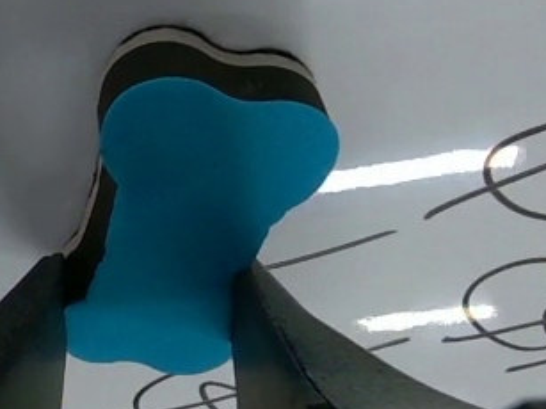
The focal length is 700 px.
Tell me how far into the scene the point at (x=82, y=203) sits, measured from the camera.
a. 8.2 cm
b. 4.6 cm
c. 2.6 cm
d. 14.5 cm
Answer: d. 14.5 cm
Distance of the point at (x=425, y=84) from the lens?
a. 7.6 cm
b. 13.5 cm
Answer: b. 13.5 cm
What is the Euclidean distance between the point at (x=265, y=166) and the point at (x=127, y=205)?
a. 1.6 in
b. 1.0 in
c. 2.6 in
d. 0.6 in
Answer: b. 1.0 in
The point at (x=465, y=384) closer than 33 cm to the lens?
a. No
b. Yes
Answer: b. Yes
